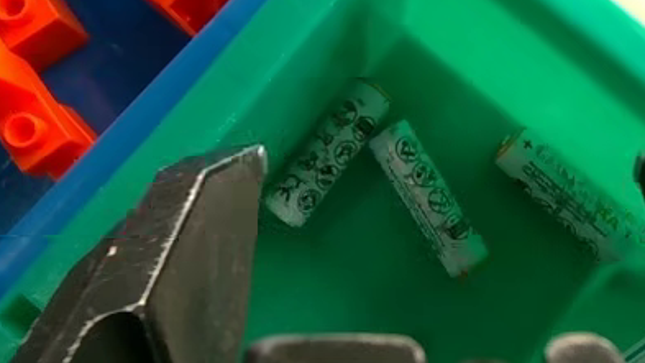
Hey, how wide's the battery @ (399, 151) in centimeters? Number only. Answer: 1.2
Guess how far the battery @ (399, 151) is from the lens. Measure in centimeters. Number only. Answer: 18.2
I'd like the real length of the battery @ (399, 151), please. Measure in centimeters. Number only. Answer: 4.5
